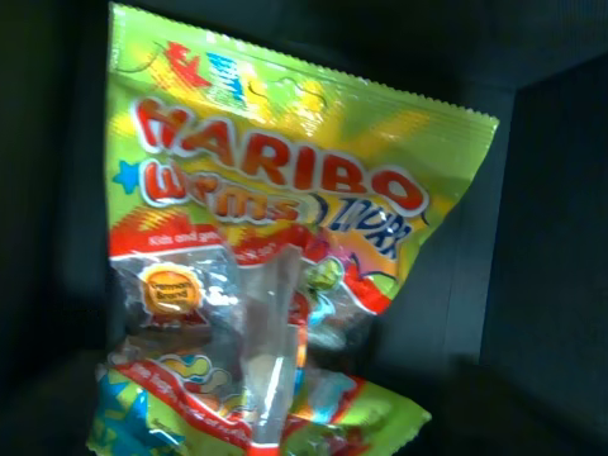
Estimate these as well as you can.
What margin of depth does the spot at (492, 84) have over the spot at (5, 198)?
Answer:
Approx. 7.3 centimetres
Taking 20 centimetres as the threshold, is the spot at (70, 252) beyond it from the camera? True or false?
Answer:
False
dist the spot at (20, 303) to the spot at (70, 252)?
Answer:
Approx. 2.7 centimetres
